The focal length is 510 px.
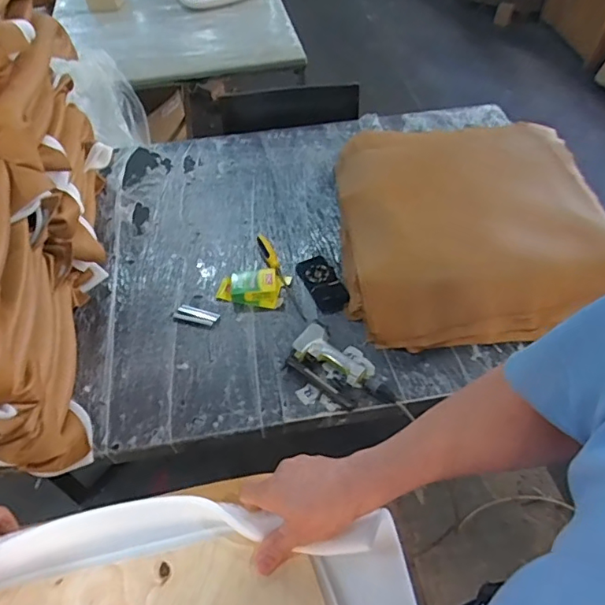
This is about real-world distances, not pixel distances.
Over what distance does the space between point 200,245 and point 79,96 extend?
1168mm

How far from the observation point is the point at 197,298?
4.180ft

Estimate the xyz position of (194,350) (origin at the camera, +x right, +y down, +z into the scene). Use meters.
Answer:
(-0.247, 0.111, 1.168)

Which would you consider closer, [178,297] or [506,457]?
[506,457]

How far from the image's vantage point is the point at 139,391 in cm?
110.5

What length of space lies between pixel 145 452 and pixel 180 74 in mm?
1940

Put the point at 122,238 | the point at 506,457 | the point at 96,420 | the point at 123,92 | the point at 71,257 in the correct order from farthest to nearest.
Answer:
the point at 123,92 > the point at 122,238 > the point at 71,257 > the point at 96,420 > the point at 506,457

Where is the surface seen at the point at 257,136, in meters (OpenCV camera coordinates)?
(-0.151, -0.552, 1.704)

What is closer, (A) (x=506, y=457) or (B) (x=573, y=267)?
(A) (x=506, y=457)

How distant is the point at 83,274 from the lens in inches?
51.47

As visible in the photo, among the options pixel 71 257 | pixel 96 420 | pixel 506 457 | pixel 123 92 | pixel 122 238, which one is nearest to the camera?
pixel 506 457

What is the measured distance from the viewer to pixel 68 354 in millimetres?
1143

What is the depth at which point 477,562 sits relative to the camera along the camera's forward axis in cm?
128.8

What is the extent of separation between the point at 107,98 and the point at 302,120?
916mm

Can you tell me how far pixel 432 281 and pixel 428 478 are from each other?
2.344ft

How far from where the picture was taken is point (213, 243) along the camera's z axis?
139.3cm

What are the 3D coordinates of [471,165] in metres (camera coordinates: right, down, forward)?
(0.427, -0.346, 1.295)

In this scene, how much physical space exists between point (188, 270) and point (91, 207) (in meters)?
0.384

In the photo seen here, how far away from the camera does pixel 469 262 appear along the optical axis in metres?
1.142

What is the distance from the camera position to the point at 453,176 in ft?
4.249

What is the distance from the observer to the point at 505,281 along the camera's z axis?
1123mm

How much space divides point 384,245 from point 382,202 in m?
0.136
